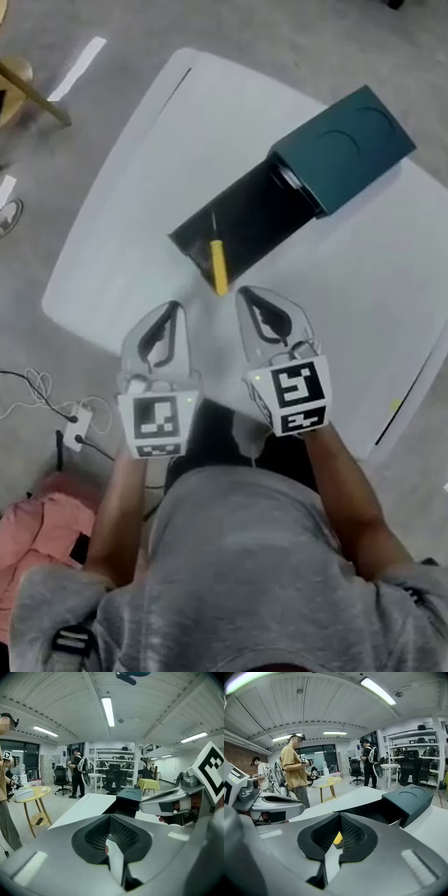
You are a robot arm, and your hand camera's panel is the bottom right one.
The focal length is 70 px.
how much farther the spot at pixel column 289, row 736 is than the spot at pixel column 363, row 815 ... 5.7 feet
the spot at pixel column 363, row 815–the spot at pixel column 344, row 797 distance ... 0.7 feet
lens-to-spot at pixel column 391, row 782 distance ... 7.1 feet
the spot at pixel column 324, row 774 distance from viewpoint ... 14.0 feet
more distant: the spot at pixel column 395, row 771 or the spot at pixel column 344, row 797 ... the spot at pixel column 395, row 771
